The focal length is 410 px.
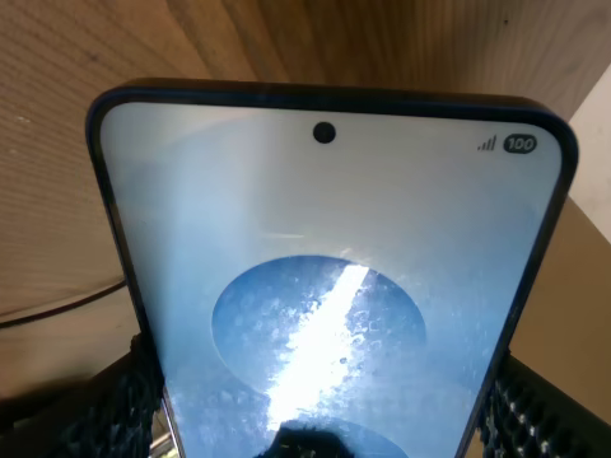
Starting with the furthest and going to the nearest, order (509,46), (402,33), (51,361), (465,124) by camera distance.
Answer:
(51,361) > (509,46) > (402,33) > (465,124)

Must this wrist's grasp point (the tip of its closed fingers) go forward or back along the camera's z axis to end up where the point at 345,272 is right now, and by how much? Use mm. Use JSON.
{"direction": "back", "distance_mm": 21}

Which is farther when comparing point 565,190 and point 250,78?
point 250,78

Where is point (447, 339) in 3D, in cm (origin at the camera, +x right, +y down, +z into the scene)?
(2.7, 2.1, 7.9)

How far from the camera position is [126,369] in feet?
0.247

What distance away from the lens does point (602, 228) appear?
74.5cm

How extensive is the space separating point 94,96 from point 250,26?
6.5cm

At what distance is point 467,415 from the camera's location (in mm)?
88

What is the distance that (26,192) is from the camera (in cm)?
18.2

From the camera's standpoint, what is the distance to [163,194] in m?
0.070

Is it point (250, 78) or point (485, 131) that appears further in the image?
point (250, 78)

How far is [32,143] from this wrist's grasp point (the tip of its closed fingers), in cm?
14.3

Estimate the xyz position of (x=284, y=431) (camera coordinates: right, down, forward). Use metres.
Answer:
(-0.005, 0.047, 0.097)

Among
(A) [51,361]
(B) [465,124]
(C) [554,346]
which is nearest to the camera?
(B) [465,124]

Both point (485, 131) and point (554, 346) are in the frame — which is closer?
point (485, 131)

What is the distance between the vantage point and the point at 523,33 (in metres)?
0.289

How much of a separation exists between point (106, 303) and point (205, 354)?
27.8 cm

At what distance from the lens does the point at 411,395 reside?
87 mm

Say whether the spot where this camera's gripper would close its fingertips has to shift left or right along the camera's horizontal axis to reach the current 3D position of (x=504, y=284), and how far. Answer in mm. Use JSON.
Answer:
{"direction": "right", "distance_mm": 32}

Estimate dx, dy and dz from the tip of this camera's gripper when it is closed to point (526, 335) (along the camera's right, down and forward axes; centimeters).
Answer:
(41.1, 16.5, 65.8)

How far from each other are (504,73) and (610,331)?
621 mm

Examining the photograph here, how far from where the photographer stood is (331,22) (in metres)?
0.184

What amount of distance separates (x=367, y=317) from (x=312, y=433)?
0.121 feet

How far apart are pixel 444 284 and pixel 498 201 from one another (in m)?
0.018

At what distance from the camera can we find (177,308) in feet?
0.266

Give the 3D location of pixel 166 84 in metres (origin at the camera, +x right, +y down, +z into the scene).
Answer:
(-0.021, -0.022, 0.064)
